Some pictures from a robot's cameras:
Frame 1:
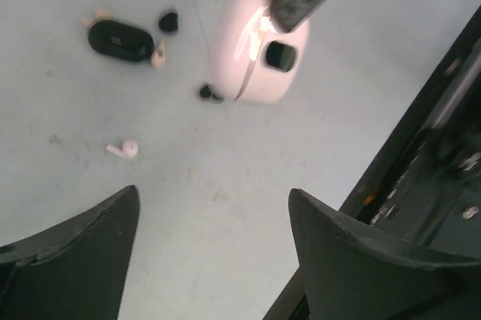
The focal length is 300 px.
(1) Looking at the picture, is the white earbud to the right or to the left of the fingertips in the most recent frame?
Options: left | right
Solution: left
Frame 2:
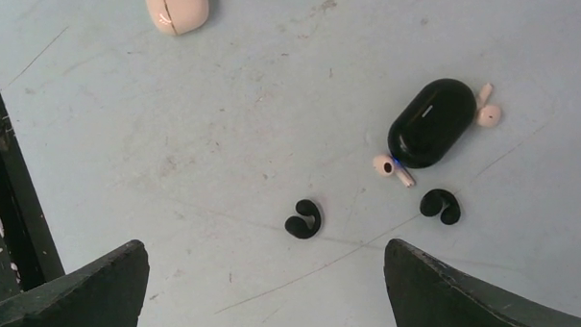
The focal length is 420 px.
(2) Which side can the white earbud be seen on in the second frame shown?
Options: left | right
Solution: right
